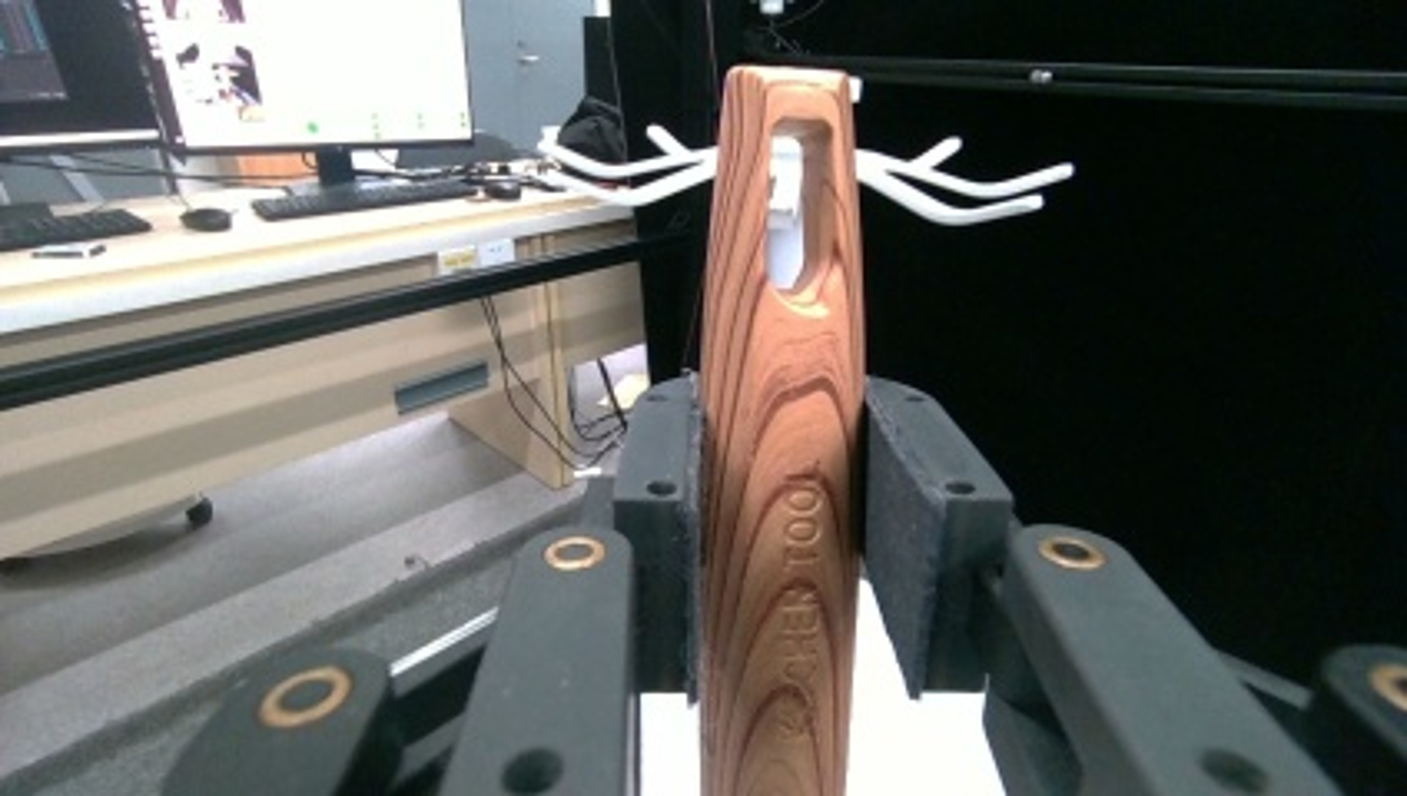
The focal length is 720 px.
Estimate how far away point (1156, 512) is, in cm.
110.7
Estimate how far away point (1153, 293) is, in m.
1.012
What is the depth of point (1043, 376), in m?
1.160
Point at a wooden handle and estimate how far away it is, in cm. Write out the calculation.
Location: (784, 333)
Opposite edges: (708, 431), (857, 431)
Apparent size = 857 - 708 = 149 px
Real size ≈ 2.0 cm
Distance = focal length * real size / apparent size = 720 * 2.0 / 149 = 9.7 cm
